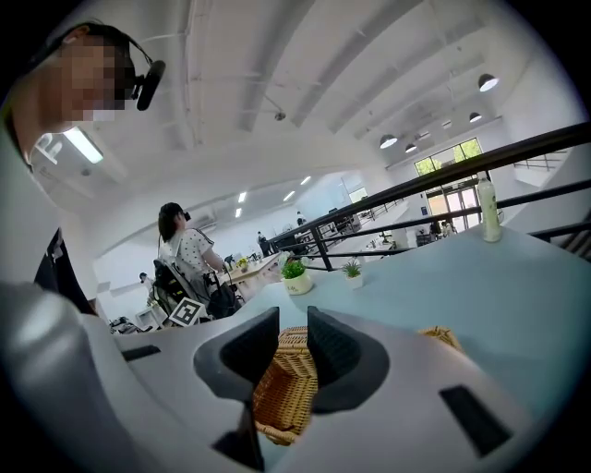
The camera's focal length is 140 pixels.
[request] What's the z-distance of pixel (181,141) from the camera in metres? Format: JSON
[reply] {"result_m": 1.81}
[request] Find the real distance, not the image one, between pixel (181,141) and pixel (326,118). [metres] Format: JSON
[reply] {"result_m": 3.51}
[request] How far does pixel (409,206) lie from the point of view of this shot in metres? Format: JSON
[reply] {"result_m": 4.96}
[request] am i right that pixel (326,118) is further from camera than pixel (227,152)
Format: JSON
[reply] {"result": true}
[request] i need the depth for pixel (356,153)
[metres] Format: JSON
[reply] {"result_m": 4.17}
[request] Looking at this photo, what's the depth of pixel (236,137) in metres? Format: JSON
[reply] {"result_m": 2.45}
